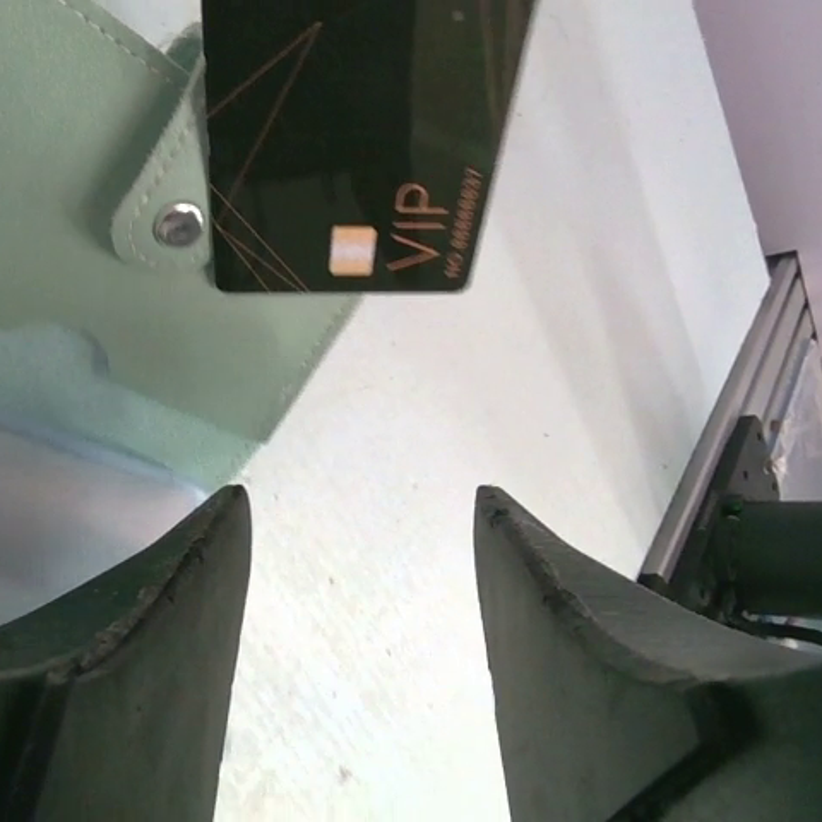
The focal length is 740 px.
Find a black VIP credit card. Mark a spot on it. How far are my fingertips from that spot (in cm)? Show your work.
Where the fingertips would meet: at (360, 501), depth ≈ 14.9 cm
Black VIP credit card: at (362, 86), depth ≈ 12.5 cm
Forward = object depth − fingertip depth = 12.5 − 14.9 = -2.4 cm
Right of the fingertips ≈ 0.0 cm
Down from the fingertips ≈ -7.4 cm
Straight-line distance = √(forward² + right² + down²) = √((-2.4)² + 0.0² + (-7.4)²) = 7.8 cm
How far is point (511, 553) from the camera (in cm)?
10.7
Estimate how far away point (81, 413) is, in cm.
15.5
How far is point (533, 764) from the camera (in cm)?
9.5
